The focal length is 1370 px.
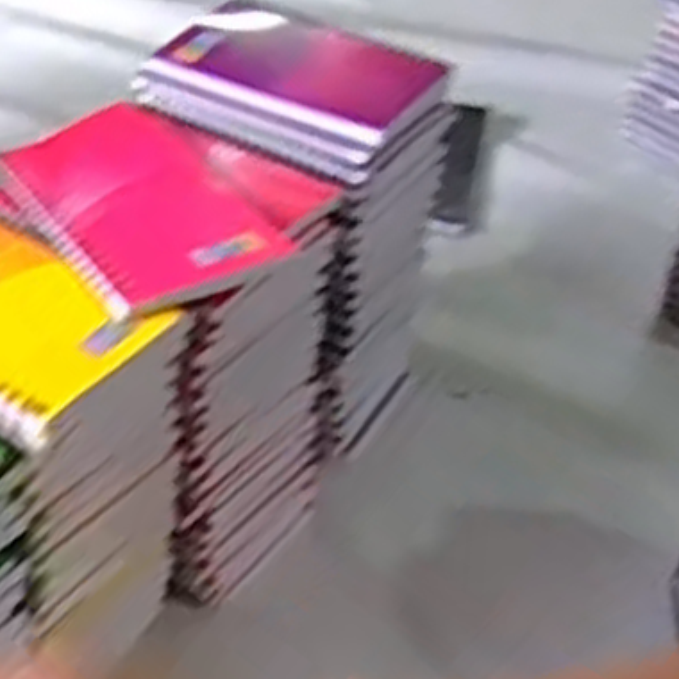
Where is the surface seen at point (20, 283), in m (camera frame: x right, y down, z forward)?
(-0.125, -0.022, 0.526)

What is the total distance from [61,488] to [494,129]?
0.594 m

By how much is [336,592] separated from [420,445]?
0.125 m

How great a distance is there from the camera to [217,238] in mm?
551

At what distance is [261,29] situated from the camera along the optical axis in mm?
680

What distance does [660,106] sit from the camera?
3.186ft

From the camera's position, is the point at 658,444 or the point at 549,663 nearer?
the point at 549,663

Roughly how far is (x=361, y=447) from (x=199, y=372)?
22.7cm

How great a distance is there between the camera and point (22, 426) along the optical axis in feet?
1.545

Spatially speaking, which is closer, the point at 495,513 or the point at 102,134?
the point at 102,134

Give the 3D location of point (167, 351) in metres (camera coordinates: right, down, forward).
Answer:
(-0.067, 0.005, 0.531)

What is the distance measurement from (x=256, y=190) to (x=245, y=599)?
202 millimetres

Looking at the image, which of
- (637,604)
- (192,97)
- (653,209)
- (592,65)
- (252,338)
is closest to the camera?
(252,338)

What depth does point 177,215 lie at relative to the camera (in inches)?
22.07

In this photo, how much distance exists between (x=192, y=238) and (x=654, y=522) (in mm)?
330

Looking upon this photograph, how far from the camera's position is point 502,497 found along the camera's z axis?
2.505ft

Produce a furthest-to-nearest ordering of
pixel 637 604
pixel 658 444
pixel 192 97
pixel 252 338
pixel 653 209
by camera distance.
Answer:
pixel 653 209
pixel 658 444
pixel 637 604
pixel 192 97
pixel 252 338

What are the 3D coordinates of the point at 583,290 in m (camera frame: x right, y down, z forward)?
(0.151, -0.031, 0.873)

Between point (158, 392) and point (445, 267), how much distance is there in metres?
0.366

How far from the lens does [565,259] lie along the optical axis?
897mm

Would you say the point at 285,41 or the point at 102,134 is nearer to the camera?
the point at 102,134

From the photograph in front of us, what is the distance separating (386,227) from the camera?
2.380 feet

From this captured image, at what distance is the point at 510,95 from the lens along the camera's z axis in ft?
3.451
